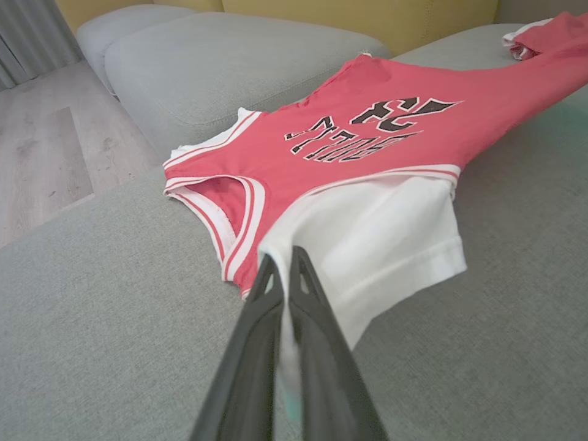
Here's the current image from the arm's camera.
* **point (160, 231) range from camera (cm):** 29
* **point (453, 22) range from camera (cm):** 71
* **point (124, 305) range from camera (cm):** 24
